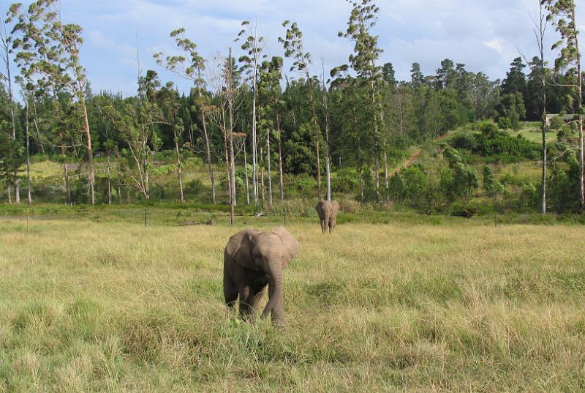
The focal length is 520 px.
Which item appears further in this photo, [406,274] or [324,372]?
[406,274]

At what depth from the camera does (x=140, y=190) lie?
42.2 metres

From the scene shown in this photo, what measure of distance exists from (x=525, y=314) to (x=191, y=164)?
55.0m

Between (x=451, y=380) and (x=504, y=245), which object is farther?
(x=504, y=245)

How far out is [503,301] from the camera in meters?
8.05

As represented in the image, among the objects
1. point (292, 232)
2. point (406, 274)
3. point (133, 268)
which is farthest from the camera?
point (292, 232)

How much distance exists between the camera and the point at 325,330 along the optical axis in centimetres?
643

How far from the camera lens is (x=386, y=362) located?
18.5 feet

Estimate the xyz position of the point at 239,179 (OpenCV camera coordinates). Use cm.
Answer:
(-494, -157, 4809)

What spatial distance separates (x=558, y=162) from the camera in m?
34.7

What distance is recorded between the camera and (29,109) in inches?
2452

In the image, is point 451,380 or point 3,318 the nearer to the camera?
point 451,380

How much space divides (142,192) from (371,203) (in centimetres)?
2150

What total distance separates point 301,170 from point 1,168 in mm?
26102

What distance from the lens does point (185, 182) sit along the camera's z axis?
47781 millimetres

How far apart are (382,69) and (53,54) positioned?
26481 millimetres

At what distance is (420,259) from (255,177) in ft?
76.4

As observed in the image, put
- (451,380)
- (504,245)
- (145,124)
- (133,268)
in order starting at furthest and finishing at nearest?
1. (145,124)
2. (504,245)
3. (133,268)
4. (451,380)

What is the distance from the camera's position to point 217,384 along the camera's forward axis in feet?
16.5

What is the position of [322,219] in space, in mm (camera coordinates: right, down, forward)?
(1227, 917, 20891)

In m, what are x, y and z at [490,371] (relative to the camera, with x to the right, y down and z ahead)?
(2.01, 1.78, 5.25)

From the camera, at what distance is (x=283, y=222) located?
25922mm

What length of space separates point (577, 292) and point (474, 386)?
5.07 meters
